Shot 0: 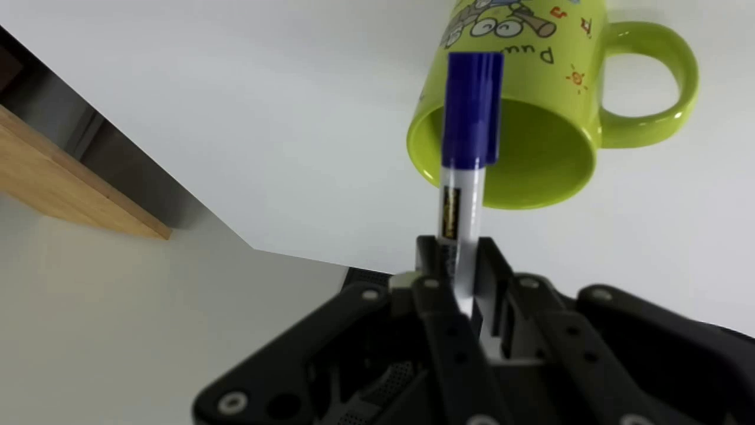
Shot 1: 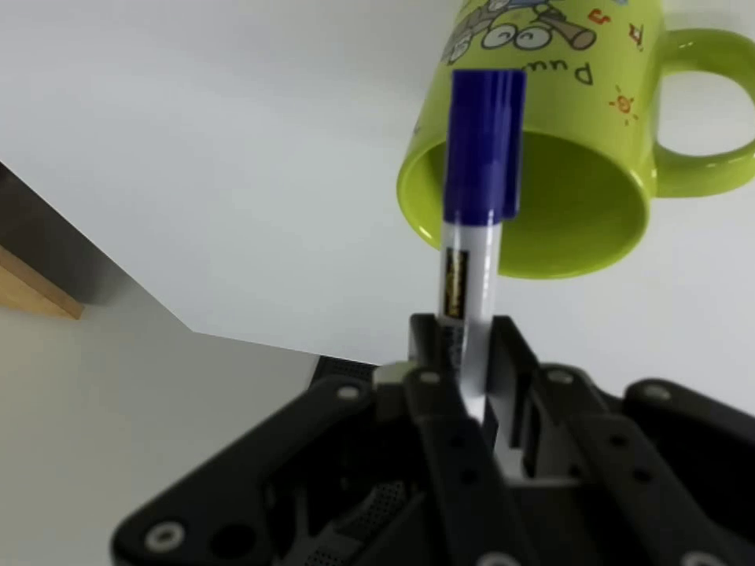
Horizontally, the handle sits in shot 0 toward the right.
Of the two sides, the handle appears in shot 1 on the right.
